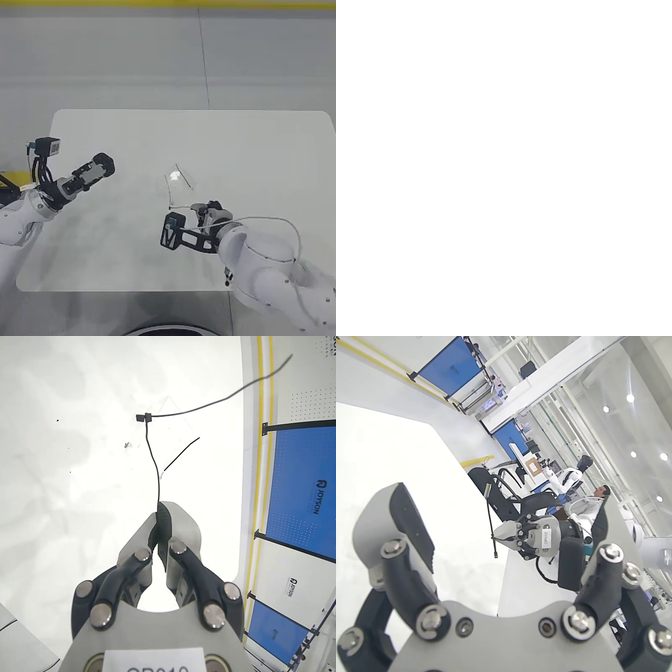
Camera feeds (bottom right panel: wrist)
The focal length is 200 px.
Which sits in front relative to the camera, the spot at (x=459, y=354) or the spot at (x=601, y=474)?
the spot at (x=459, y=354)
From the camera's point of view, which is nearer: the spot at (x=353, y=617) or the spot at (x=662, y=352)?
the spot at (x=353, y=617)
How far off is the spot at (x=459, y=354) from the spot at (x=601, y=474)?
~4.73 m
